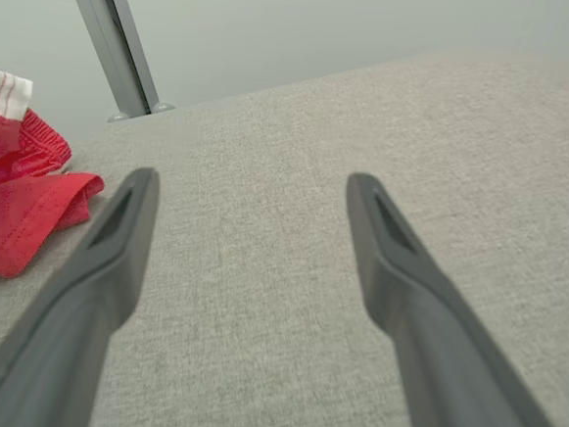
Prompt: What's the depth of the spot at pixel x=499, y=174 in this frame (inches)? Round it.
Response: Around 11 inches.

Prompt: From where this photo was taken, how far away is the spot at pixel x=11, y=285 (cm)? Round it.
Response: Around 25 centimetres.

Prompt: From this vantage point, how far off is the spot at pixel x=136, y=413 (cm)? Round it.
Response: Around 19 centimetres.

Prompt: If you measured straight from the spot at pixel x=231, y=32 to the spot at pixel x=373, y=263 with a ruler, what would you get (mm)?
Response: Around 625 millimetres.

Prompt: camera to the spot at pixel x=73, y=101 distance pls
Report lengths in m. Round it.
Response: Around 0.68 metres.

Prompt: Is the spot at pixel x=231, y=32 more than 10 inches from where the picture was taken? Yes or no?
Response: Yes.

